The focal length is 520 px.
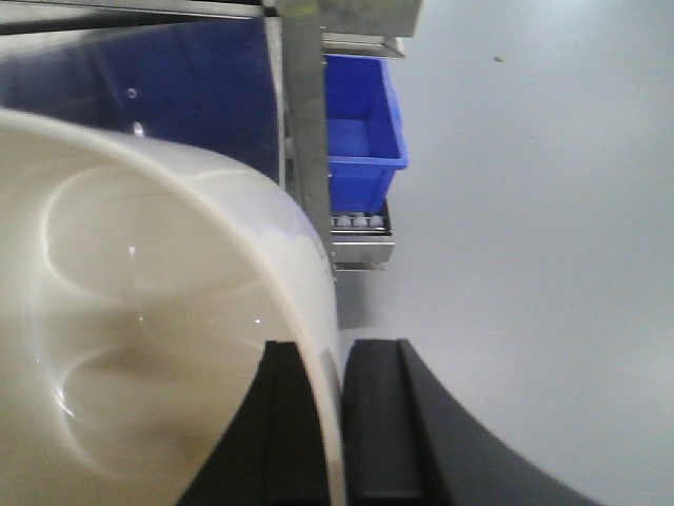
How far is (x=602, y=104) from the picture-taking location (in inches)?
67.57

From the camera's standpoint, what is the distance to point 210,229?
6.59 inches

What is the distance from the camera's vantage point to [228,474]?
0.07 metres

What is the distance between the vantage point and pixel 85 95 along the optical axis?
0.54m

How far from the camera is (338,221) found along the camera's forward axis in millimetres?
1110

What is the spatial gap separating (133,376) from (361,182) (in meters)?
0.91

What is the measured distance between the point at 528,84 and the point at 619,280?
0.80 m

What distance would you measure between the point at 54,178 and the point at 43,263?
31 millimetres

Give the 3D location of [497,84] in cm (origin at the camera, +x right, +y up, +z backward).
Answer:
(55.4, 52.1, -180.6)

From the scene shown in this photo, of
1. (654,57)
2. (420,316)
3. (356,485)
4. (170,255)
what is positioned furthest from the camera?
(654,57)

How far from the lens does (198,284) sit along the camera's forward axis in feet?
0.57

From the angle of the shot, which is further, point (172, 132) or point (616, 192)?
point (616, 192)

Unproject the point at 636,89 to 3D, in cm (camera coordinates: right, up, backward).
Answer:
(101.9, 50.0, -178.9)

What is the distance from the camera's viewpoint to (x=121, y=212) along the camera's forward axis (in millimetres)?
165

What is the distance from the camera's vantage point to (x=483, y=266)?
1.32 m

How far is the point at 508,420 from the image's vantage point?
1088 mm

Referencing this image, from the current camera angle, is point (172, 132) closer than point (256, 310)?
No

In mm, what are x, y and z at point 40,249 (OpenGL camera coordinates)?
(-92, -4, -164)

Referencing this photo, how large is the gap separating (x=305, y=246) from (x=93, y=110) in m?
0.48

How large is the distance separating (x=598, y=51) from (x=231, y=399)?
2157 millimetres

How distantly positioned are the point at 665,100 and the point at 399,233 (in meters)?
1.10

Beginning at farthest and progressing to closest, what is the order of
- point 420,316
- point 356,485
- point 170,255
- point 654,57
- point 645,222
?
point 654,57
point 645,222
point 420,316
point 170,255
point 356,485

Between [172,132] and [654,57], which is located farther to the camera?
[654,57]
